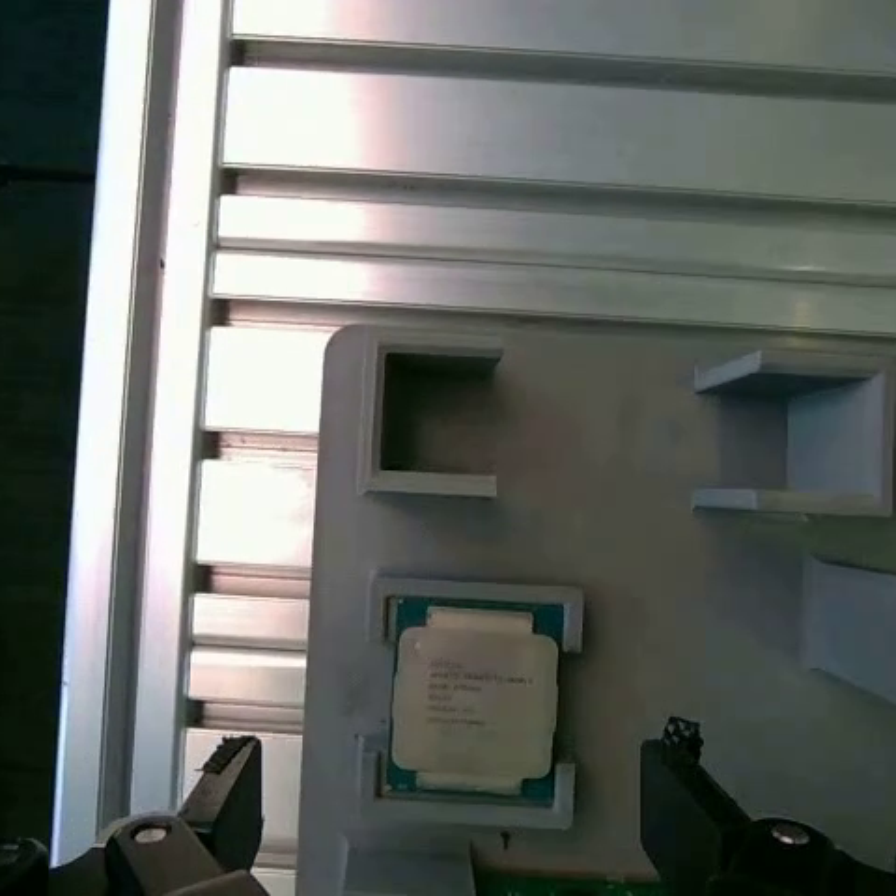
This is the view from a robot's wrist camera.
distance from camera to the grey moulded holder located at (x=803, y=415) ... 20.3 centimetres
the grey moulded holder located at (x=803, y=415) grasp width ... 4.7 centimetres
